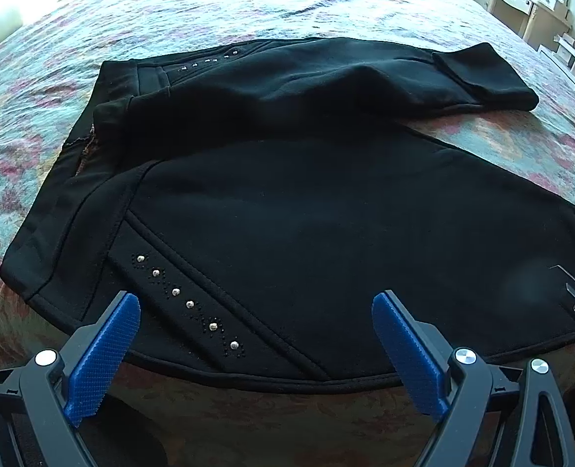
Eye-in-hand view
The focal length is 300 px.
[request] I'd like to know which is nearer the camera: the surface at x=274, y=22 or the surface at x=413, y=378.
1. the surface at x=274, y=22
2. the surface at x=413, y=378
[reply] 2
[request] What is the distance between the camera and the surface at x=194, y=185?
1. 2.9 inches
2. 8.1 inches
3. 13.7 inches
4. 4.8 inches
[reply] 2
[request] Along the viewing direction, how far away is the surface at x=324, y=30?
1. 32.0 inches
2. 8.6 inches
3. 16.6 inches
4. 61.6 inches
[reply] 3
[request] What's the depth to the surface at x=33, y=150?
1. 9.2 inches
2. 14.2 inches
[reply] 1
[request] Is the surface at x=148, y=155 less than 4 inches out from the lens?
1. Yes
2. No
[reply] 2
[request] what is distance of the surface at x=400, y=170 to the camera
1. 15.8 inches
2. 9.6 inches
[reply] 2
